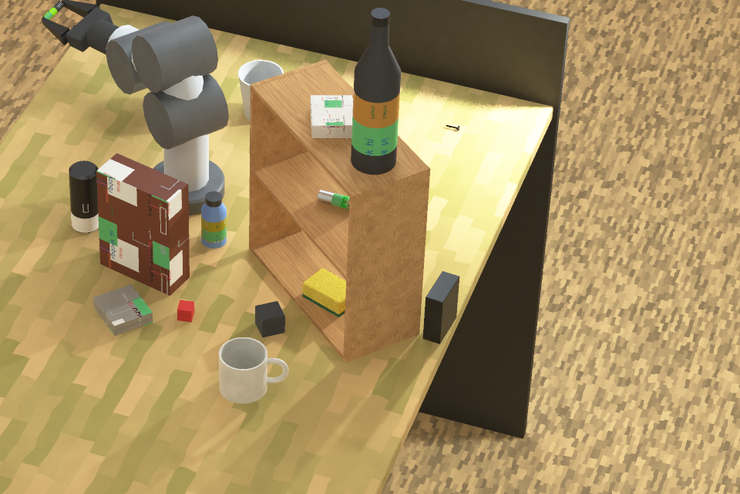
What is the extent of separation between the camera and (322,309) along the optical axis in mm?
4574

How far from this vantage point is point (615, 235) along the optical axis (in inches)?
243.72

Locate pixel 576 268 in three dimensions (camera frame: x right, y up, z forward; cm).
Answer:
(48.9, -5.0, 609.3)

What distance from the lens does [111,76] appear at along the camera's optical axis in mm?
5082

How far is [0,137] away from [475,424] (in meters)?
1.505

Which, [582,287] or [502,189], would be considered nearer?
[502,189]

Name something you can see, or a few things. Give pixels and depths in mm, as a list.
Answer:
- bottle (376, 102): 4188 mm

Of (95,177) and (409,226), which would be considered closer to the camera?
(409,226)

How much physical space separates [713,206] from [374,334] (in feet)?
6.563

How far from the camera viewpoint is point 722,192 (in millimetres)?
6327

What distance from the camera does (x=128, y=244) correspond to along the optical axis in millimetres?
4582

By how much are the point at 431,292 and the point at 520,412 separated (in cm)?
118.0

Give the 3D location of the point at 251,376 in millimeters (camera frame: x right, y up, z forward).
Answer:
(-200, -218, 4362)

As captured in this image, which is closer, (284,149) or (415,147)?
(284,149)

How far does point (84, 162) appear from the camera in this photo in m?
4.665

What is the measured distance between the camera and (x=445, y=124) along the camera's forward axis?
197.08 inches

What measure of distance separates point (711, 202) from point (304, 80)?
2.060 meters

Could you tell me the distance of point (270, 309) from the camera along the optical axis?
14.831 ft
